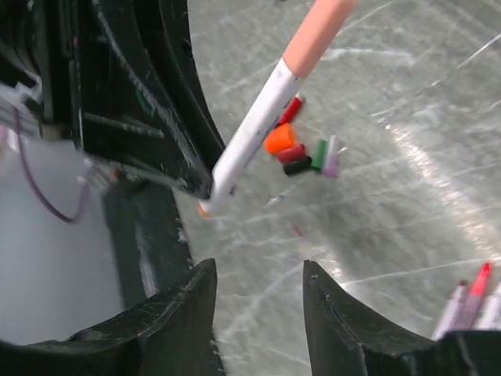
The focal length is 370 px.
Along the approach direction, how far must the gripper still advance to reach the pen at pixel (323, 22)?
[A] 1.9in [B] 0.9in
A
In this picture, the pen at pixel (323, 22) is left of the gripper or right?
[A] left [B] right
B
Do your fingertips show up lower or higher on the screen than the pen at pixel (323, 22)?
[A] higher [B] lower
B
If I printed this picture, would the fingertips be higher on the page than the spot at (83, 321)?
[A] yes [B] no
A
